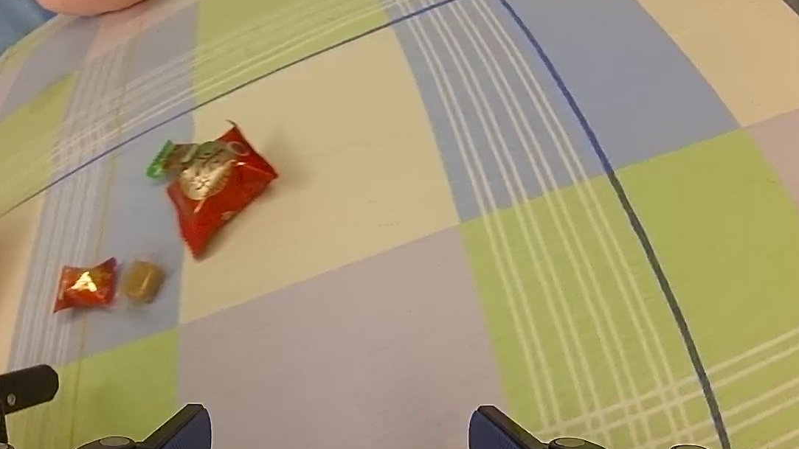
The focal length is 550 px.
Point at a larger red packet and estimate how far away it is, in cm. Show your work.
Position in the image: (224, 173)
Edge pixels: (187, 163), (237, 212)
Span in the image = √((237 − 187)² + (212 − 163)²) = 70 px
Physical span ≈ 3.8 cm
Distance = focal length × physical span ÷ span in the image = 550 × 3.8 ÷ 70 = 29.9 cm
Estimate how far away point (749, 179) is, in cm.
18.9
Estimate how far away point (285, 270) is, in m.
0.263
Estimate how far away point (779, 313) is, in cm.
16.1
